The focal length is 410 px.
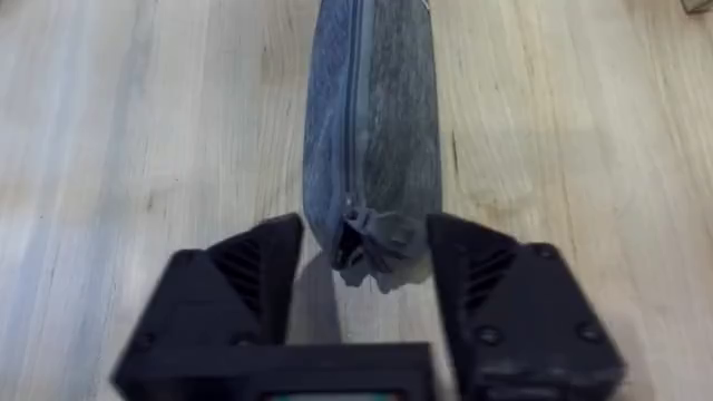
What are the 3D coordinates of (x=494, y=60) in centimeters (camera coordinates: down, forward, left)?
(-9.6, 29.1, -9.5)

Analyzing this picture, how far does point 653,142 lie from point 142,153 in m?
0.347

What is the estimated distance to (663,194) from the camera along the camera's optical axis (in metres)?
0.250

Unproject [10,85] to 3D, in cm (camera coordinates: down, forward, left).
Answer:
(-8.8, 32.4, 27.9)

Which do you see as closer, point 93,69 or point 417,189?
point 417,189

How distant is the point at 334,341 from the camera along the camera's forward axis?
0.241 m

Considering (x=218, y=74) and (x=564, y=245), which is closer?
(x=564, y=245)

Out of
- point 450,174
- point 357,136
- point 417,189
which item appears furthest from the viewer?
point 450,174

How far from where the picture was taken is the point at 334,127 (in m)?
0.191

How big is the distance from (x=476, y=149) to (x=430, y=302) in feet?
0.342

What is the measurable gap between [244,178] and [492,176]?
0.166 metres

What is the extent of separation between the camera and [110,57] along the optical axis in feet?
1.064

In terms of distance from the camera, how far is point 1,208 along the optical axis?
0.289m

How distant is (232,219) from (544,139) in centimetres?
21.3

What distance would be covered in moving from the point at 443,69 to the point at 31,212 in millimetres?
309

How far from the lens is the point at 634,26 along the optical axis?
0.290 meters

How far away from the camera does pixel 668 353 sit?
0.728 ft

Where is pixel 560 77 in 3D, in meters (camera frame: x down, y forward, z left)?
(-0.082, 0.282, -0.138)

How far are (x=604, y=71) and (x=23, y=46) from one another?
451 millimetres

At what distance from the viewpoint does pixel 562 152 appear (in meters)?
0.265

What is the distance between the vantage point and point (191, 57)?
0.317 m

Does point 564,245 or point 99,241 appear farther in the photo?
point 99,241

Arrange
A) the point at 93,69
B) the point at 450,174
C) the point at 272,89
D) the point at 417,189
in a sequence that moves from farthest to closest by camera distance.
the point at 93,69
the point at 272,89
the point at 450,174
the point at 417,189
